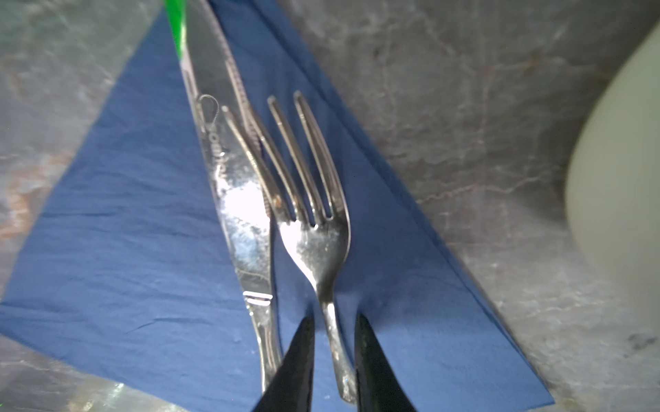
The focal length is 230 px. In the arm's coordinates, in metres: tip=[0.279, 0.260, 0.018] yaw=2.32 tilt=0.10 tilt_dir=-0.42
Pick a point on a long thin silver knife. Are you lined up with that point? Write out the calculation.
Long thin silver knife: pixel (211, 79)
Where the gripper would land: (331, 329)
Gap right in the image ≈ -0.029 m
Gap up in the image ≈ 0.087 m
Image right, in the arm's axes = (cos(yaw), sin(yaw)) = (cos(2.32), sin(2.32)) = (-0.681, 0.732)
Image up, in the arm's axes = (-sin(yaw), cos(yaw)) = (-0.732, -0.681)
Move = gap right × image right + gap up × image up = -0.029 × (-0.681, 0.732) + 0.087 × (-0.732, -0.681) = (-0.044, -0.080) m
New position = tip + move = (0.279, 0.260) + (-0.044, -0.080) = (0.235, 0.180) m
Distance to move = √((-0.044)² + (-0.080)²) = 0.091 m
Lined up (within 0.02 m)? 0.091 ≥ 0.02, so no
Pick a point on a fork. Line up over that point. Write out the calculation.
Fork: pixel (317, 241)
Where the gripper would land: (331, 329)
Gap right in the image ≈ -0.004 m
Gap up in the image ≈ 0.042 m
Image right, in the arm's axes = (cos(yaw), sin(yaw)) = (cos(2.32), sin(2.32)) = (-0.681, 0.732)
Image up, in the arm's axes = (-sin(yaw), cos(yaw)) = (-0.732, -0.681)
Move = gap right × image right + gap up × image up = -0.004 × (-0.681, 0.732) + 0.042 × (-0.732, -0.681) = (-0.028, -0.032) m
New position = tip + move = (0.279, 0.260) + (-0.028, -0.032) = (0.251, 0.228) m
Distance to move = √((-0.028)² + (-0.032)²) = 0.043 m
Lined up already (within 0.02 m)? 0.043 ≥ 0.02, so no
